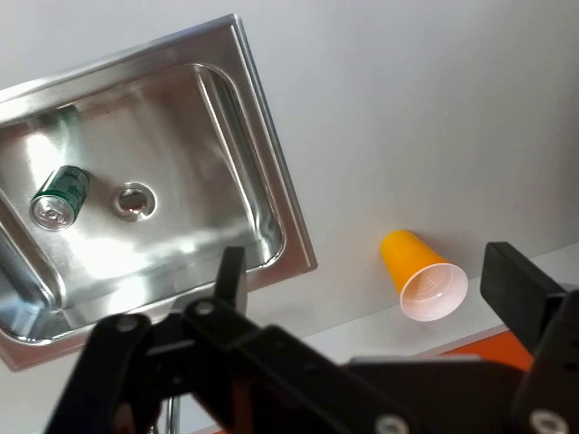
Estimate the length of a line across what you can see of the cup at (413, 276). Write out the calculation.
Actual span ≈ 12.7 cm
Endpoints: (380, 252), (456, 308)
Span in the image = √((456 − 380)² + (308 − 252)²) = 94 px
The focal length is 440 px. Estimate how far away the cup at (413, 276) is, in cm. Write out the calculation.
Depth = focal length × actual span / span in the image = 440 × 12.7 / 94 = 59.4 cm
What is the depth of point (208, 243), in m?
0.720
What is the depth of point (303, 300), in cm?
70.3
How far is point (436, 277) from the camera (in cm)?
60.5
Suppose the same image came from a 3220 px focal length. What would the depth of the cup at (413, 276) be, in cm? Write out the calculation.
Depth = focal length × actual span / span in the image = 3220 × 12.7 / 94 = 435.0 cm
